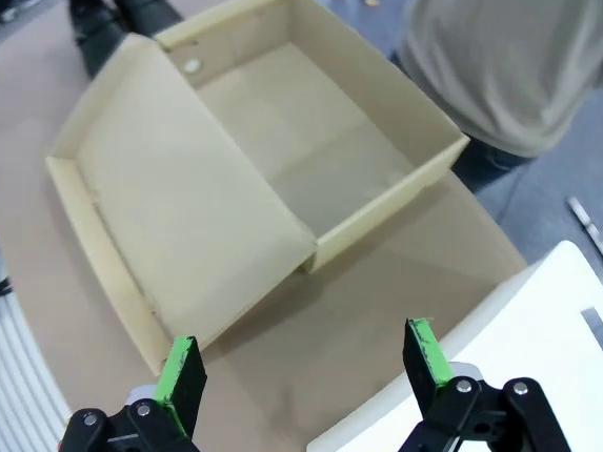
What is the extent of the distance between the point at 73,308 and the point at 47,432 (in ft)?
0.89

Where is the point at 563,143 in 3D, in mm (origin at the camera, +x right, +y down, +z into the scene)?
(1351, -434, 1604)

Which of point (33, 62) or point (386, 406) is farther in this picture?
point (33, 62)

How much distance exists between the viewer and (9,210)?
0.45m

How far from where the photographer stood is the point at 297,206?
0.47 metres

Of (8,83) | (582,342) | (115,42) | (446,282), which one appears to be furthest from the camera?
(8,83)

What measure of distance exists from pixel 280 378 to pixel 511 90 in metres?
0.52

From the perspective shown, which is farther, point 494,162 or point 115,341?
point 494,162

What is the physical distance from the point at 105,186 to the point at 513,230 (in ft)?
4.94

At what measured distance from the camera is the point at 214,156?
36.7cm

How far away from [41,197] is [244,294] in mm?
355

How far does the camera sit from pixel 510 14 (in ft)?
1.35

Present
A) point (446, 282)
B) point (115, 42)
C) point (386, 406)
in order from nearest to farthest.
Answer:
1. point (386, 406)
2. point (446, 282)
3. point (115, 42)

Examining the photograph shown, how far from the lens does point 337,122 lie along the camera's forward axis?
51.1cm

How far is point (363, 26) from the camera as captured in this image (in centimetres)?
189.1

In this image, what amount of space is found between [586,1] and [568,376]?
17.79 inches

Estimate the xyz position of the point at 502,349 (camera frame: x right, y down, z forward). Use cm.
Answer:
(17.7, 10.9, 29.1)

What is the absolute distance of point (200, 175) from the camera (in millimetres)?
375

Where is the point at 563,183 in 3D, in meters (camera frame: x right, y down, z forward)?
(1.263, -0.212, 1.522)

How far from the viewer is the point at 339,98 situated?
0.53 meters

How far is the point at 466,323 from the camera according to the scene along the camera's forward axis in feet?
1.27

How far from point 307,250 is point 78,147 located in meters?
0.37

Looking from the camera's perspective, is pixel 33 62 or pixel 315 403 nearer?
pixel 315 403
